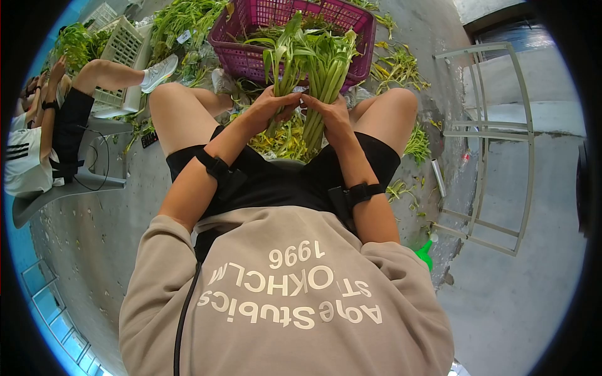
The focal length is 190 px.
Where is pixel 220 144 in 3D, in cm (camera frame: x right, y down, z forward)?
(-14.9, -8.5, 34.0)

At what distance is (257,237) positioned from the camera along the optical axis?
311 millimetres

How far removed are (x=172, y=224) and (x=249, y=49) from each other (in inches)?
23.68

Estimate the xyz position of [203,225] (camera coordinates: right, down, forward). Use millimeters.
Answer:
(-208, 79, 380)

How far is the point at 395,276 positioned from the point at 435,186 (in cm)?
125.9

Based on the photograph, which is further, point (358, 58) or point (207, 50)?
point (207, 50)

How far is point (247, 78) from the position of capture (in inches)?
30.64

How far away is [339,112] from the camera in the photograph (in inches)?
14.38

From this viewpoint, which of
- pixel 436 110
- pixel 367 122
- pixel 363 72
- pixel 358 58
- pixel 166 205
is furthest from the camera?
pixel 436 110

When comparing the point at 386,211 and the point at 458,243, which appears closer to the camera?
the point at 386,211

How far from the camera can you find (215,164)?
334mm

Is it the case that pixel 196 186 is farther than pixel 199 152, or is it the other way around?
pixel 199 152

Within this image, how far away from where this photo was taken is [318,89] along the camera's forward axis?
373 millimetres

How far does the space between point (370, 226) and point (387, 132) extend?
22.3cm

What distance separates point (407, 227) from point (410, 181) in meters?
0.320

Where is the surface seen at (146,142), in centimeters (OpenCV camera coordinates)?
(-86.5, -26.7, 81.7)

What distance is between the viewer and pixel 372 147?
41.7 cm

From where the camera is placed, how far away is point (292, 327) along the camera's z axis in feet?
0.587

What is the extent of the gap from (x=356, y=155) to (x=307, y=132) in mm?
116

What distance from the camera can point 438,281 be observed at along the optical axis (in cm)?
130.5

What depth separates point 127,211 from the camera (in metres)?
0.857

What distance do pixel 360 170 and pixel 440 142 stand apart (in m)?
1.236

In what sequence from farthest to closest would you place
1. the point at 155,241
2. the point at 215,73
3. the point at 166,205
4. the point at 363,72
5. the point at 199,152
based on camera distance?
the point at 215,73
the point at 363,72
the point at 199,152
the point at 166,205
the point at 155,241
